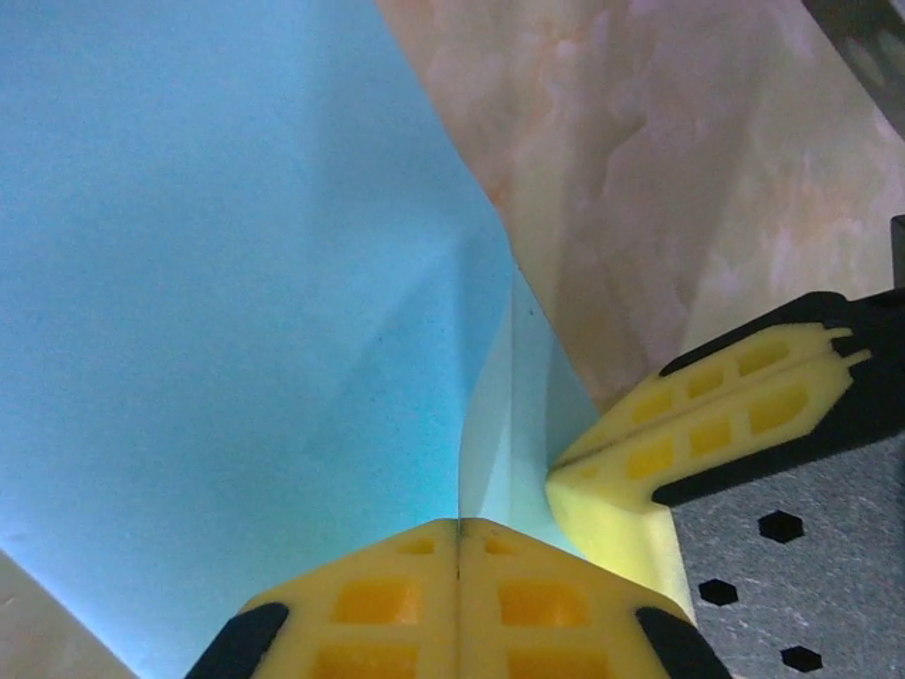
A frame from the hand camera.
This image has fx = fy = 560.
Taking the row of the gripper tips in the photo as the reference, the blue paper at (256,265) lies above it.
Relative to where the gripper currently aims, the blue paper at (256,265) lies 3 cm left and 4 cm up.
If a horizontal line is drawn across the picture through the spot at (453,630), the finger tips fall above it.
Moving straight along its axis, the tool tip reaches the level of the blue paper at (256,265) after 2 cm.
